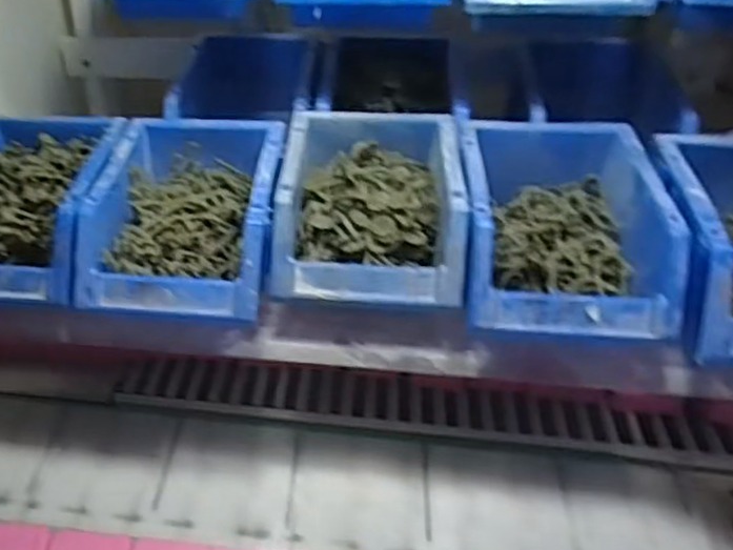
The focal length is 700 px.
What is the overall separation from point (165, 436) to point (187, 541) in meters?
0.10

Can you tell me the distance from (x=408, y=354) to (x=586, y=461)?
0.559 ft

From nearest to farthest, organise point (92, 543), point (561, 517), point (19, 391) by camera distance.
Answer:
1. point (92, 543)
2. point (561, 517)
3. point (19, 391)

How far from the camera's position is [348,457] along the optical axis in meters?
0.51

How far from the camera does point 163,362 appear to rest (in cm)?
59.0

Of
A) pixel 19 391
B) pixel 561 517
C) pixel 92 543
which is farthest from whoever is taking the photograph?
pixel 19 391

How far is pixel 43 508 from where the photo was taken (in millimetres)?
446

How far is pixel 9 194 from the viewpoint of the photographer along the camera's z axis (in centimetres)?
47.2

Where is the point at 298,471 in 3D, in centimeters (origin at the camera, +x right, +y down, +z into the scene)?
(-5.2, 14.5, 49.9)

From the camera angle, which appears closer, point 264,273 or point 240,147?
point 264,273

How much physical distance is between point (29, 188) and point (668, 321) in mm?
427

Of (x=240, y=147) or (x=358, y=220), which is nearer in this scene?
(x=358, y=220)

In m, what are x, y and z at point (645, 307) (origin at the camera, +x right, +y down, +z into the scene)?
(0.159, 0.023, 0.455)

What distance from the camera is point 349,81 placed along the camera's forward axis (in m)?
0.64

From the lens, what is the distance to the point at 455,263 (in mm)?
461

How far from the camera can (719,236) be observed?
45.9 cm

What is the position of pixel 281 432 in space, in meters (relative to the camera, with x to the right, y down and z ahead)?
(-0.068, 0.123, 0.527)

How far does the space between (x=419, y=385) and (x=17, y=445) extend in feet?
1.08

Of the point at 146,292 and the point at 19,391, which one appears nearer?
the point at 146,292

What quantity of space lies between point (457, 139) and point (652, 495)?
28.5 cm

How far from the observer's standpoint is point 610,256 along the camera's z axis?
1.677ft

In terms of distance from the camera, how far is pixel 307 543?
451 millimetres

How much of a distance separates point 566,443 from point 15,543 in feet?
1.34
